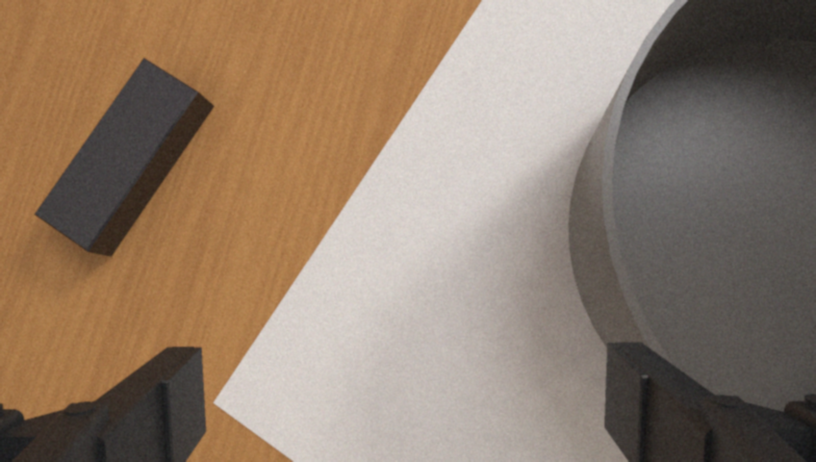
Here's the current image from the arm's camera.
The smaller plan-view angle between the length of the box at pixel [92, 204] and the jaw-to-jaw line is 57°.
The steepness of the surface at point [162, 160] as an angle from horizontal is 90°.
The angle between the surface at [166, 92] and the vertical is 90°.
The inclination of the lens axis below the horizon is 80°.
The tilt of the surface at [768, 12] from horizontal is 88°.
